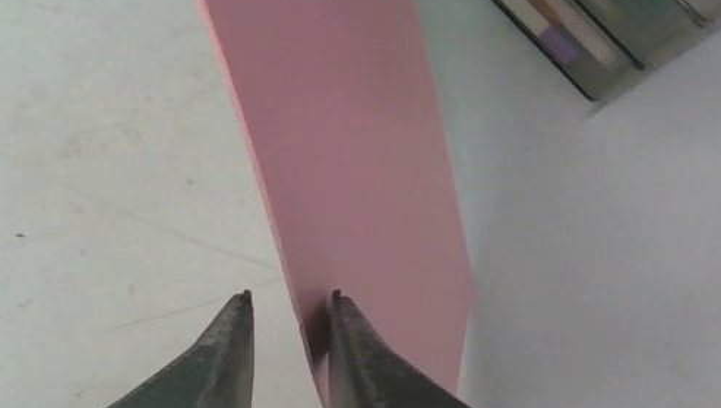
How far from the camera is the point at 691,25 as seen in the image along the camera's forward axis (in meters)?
0.41

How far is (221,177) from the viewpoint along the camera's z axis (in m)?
0.39

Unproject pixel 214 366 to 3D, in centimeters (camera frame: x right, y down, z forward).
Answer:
(-2.3, 2.6, 9.7)

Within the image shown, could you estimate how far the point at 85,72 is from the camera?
15.08 inches

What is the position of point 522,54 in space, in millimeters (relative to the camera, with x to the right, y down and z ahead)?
(121, -113, 500)

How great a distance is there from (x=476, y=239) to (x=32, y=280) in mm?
280

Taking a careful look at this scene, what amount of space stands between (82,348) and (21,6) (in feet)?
0.72

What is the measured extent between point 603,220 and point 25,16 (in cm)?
41.7

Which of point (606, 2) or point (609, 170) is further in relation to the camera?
point (609, 170)

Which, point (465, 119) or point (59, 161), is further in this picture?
point (465, 119)

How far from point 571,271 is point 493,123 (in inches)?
4.64

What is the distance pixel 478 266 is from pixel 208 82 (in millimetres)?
216

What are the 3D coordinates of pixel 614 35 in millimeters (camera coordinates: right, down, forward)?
(171, -113, 452)

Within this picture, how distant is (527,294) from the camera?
435mm

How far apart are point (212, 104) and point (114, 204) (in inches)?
3.59

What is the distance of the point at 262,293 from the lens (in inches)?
14.79

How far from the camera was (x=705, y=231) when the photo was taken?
503mm

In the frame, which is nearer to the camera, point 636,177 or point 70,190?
point 70,190

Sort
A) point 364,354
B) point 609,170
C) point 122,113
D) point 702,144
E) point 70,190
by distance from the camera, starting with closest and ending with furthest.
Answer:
1. point 364,354
2. point 70,190
3. point 122,113
4. point 609,170
5. point 702,144

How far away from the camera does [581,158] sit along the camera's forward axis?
48.7cm

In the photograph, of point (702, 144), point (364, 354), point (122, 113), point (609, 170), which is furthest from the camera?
point (702, 144)

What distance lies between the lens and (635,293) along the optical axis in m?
0.47

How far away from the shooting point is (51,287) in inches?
13.23
